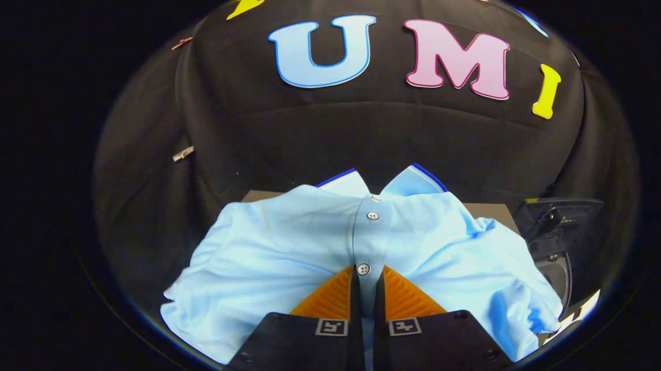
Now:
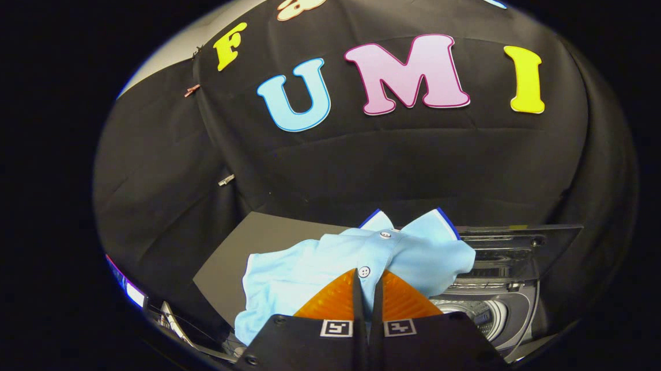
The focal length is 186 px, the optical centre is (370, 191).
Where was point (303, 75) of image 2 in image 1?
[344, 26]
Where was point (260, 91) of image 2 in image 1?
[273, 35]
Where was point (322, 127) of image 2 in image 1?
[346, 88]
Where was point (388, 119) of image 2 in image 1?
[429, 94]
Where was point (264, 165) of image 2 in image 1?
[243, 132]
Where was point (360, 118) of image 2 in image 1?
[397, 86]
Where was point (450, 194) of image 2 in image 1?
[461, 180]
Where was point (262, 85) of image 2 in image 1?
[279, 30]
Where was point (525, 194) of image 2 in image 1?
[523, 187]
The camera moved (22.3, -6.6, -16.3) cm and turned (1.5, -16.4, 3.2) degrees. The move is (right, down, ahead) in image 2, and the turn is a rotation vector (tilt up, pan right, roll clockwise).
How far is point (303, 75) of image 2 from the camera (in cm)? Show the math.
Same point in image 1: (344, 26)
Lens distortion: too large to triangulate
Depth ≈ 49.5 cm
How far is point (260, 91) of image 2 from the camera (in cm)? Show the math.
Same point in image 1: (273, 35)
Lens distortion: too large to triangulate
Depth ≈ 54.3 cm
